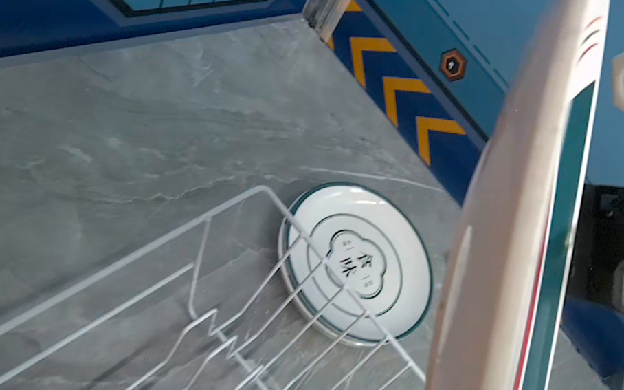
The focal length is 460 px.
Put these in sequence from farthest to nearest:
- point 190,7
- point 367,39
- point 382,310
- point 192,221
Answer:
point 367,39
point 190,7
point 382,310
point 192,221

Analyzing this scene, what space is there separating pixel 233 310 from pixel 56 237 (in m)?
0.14

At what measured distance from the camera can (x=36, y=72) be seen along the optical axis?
0.51m

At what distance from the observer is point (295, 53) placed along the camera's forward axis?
68.4 cm

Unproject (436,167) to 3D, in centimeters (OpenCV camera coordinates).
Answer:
(20.9, -4.3, 74.7)

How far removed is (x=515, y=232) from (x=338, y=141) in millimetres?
567

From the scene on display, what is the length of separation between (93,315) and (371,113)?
0.43 metres

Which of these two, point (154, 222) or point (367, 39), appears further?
point (367, 39)

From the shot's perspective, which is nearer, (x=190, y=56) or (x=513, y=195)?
(x=513, y=195)

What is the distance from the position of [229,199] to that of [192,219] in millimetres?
44

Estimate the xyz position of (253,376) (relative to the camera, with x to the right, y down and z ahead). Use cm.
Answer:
(-4.4, 14.5, 41.9)

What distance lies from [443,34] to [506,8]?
103 mm

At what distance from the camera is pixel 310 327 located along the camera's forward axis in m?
0.47

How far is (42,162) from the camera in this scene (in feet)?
1.51

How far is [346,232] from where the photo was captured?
52.1 cm

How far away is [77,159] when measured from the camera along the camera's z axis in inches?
18.71

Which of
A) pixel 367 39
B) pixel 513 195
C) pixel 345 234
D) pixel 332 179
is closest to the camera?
pixel 513 195

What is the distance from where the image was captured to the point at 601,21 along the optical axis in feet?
0.24

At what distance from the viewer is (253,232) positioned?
0.50 meters

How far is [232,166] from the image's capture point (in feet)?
1.75

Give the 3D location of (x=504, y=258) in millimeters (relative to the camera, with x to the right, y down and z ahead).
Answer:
(28, 9, 64)

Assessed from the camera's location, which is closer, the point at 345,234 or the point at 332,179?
the point at 345,234

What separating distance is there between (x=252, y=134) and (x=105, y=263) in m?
0.21
